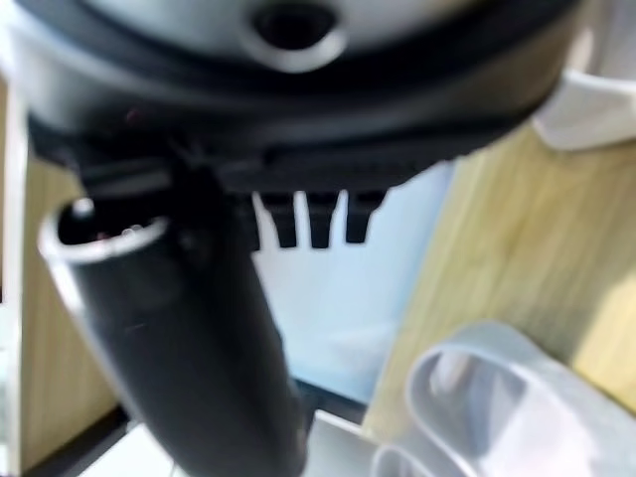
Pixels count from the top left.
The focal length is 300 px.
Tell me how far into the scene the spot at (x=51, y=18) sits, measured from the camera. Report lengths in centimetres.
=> 3.7 centimetres
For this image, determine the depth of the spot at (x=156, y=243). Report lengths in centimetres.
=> 4.9 centimetres
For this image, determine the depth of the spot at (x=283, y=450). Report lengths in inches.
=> 3.3 inches
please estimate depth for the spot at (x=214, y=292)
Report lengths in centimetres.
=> 5.6 centimetres
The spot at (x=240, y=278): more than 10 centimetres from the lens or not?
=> No
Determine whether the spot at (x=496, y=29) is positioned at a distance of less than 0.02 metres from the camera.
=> No
